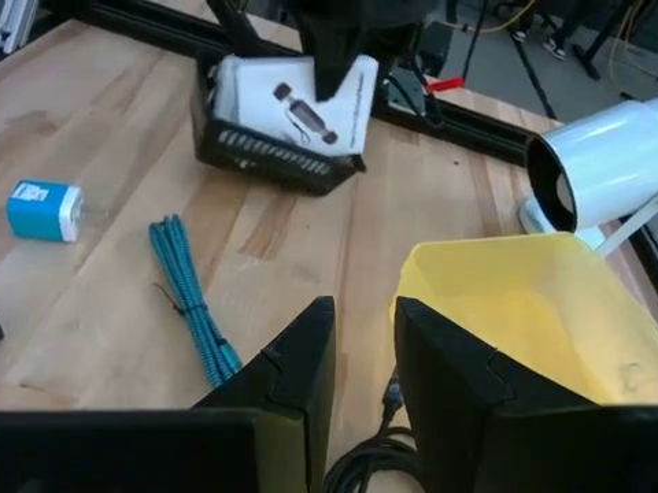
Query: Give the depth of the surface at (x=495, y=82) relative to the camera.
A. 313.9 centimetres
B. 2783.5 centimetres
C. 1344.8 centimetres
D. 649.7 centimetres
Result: A
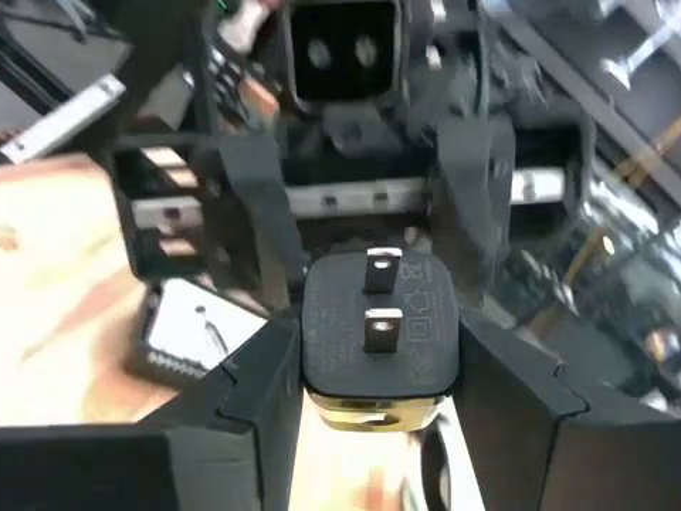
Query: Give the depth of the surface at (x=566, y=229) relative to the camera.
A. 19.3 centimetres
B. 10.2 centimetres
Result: A
